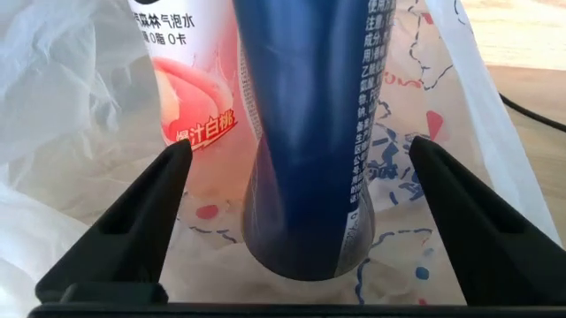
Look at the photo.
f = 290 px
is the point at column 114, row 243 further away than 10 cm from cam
nope
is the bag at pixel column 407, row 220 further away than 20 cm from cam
nope
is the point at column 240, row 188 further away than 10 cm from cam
yep
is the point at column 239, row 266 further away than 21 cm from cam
nope
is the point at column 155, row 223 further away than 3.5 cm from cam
yep
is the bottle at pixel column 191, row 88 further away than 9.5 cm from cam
yep
